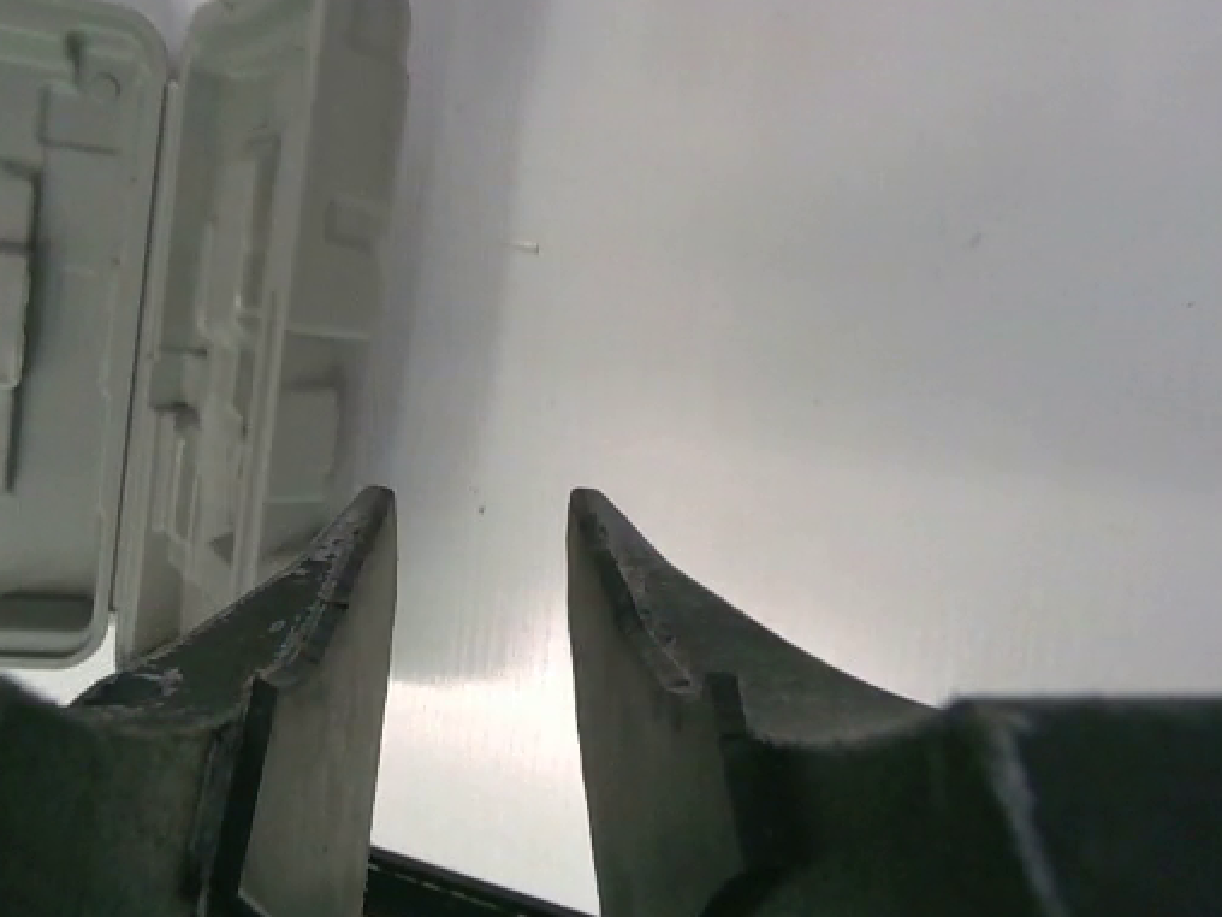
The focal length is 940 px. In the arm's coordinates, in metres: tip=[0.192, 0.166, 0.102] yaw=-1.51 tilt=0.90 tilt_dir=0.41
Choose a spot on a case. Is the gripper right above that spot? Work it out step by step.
Case: pixel (46, 277)
Spot straight below the gripper: (632, 438)
Gap right in the picture ≈ -0.180 m
Gap up in the picture ≈ 0.044 m
Picture right, in the arm's axes = (cos(yaw), sin(yaw)) = (cos(-1.51), sin(-1.51)) = (0.061, -0.998)
Picture up, in the arm's axes = (-sin(yaw), cos(yaw)) = (0.998, 0.061)
Move = gap right · picture right + gap up · picture up = -0.180 · (0.061, -0.998) + 0.044 · (0.998, 0.061) = (0.033, 0.182) m
Goal = tip + move = (0.192, 0.166) + (0.033, 0.182) = (0.225, 0.348) m
Distance to move = √(0.033² + 0.182²) = 0.185 m
Lined up (within 0.02 m)? 0.185 ≥ 0.02, so no
